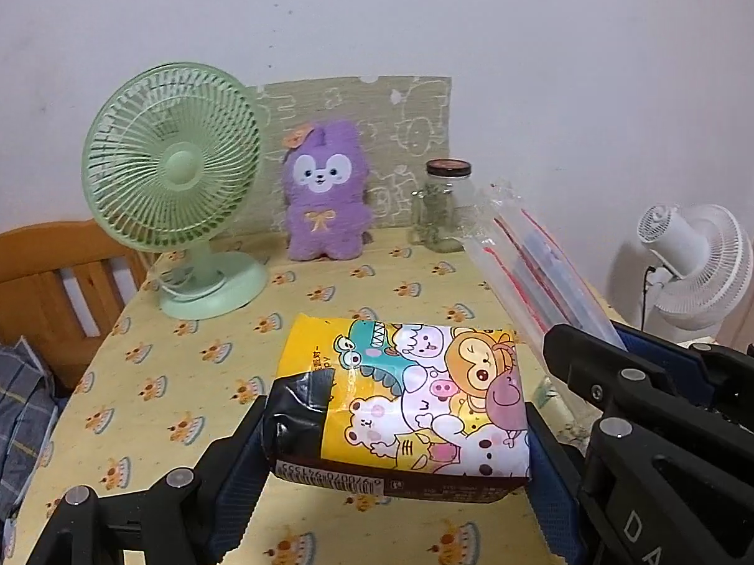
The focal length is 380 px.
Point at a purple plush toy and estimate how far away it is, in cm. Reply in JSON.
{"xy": [327, 219], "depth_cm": 56.6}
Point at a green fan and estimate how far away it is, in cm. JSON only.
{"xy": [172, 149], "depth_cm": 32.1}
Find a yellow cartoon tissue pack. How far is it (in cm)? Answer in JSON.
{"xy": [372, 407], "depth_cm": 10.1}
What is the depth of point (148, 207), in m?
0.337
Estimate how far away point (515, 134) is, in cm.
63.8
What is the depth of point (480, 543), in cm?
23.1
